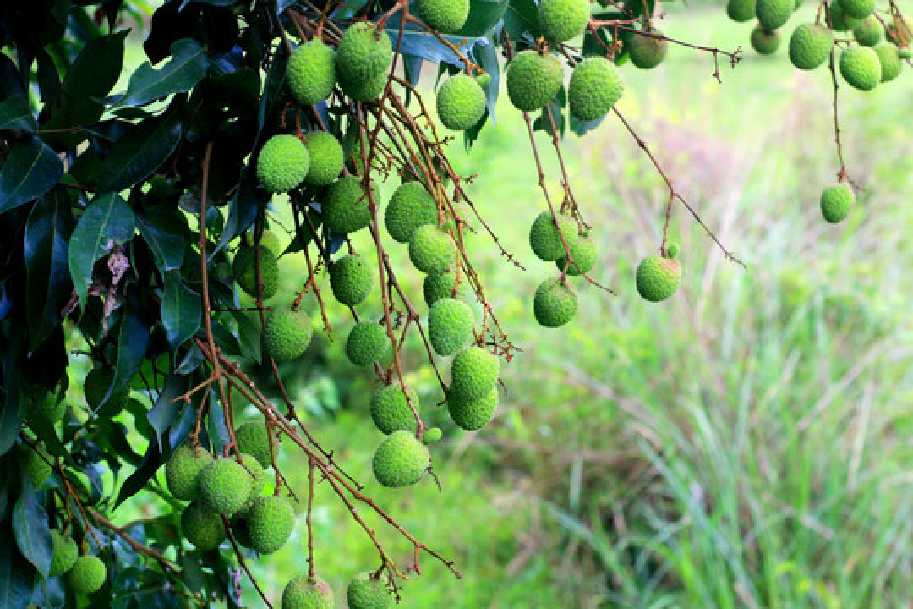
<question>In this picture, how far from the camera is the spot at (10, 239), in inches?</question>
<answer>31.4 inches</answer>
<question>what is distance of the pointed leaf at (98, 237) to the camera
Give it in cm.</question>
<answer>74.0 centimeters</answer>
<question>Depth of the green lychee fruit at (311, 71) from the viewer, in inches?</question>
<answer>28.2 inches</answer>
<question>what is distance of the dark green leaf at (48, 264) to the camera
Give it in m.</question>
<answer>0.751 meters</answer>
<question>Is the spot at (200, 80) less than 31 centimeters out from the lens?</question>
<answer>no</answer>
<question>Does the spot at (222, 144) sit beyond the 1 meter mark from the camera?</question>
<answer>no</answer>
